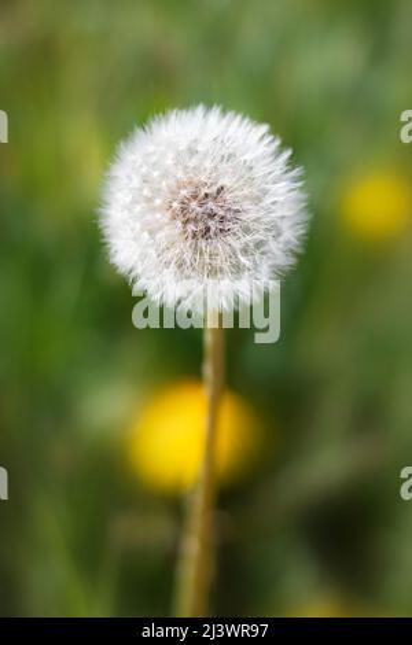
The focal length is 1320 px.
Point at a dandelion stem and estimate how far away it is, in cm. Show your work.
Position in the image: (202, 491)
Endpoints: (191, 615), (216, 316)
Span in the image = sqrt((216 - 191)^2 + (615 - 316)^2) = 300 px
Actual span: about 7.5 cm
Depth = focal length * actual span / span in the image = 1320 * 7.5 / 300 = 33.0 cm
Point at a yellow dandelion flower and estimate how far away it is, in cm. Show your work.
Position in the image: (184, 437)
Endpoints: (128, 449), (258, 426)
Span in the image = sqrt((258 - 128)^2 + (449 - 426)^2) = 132 px
Actual span: about 3.7 cm
Depth = focal length * actual span / span in the image = 1320 * 3.7 / 132 = 37.0 cm
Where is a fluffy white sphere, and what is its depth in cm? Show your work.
Position in the image: (202, 207)
Endpoints: (103, 205), (304, 213)
Span in the image = sqrt((304 - 103)^2 + (213 - 205)^2) = 201 px
Actual span: about 4.3 cm
Depth = focal length * actual span / span in the image = 1320 * 4.3 / 201 = 28.2 cm
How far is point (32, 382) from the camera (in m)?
0.380
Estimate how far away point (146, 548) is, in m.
0.366
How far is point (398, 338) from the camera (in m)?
0.385
